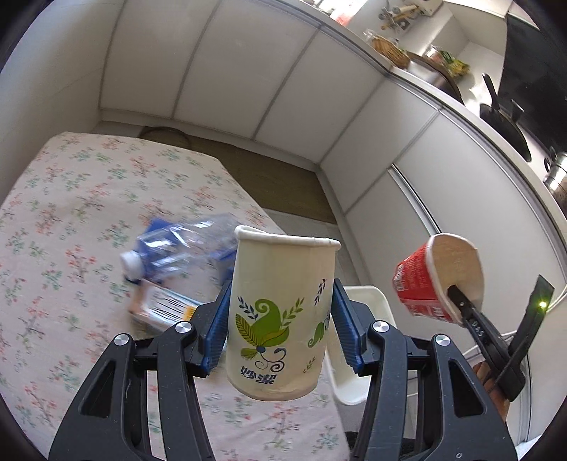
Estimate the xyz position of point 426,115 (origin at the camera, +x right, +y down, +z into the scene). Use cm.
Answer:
(52.5, -42.7, 59.0)

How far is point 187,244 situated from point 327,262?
0.20 m

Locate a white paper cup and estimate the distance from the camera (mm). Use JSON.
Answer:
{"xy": [280, 316], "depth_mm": 85}

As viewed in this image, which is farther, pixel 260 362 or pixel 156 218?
pixel 156 218

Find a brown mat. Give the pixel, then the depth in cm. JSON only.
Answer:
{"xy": [276, 181], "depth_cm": 99.6}

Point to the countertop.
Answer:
(474, 88)

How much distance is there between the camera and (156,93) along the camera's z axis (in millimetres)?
659

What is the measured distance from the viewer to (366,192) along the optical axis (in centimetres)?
84.0

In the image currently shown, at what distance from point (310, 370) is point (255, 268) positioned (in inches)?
2.35

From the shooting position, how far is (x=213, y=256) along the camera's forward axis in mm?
286

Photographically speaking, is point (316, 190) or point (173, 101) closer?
point (173, 101)

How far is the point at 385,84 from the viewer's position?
768mm

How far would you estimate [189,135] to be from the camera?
884 millimetres

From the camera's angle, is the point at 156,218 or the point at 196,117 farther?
the point at 196,117

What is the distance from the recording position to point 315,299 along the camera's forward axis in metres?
0.09

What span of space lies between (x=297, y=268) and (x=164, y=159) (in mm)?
406

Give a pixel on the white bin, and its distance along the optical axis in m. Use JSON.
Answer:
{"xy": [349, 385], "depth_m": 0.374}

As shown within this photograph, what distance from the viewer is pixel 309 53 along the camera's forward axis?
66.1cm

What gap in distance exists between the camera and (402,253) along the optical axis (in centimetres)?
65.2

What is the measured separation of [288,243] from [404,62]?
46.68 inches

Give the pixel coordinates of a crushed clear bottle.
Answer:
(177, 245)

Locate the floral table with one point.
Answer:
(71, 220)

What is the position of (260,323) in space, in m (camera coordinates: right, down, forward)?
(-0.009, 0.038, 0.085)
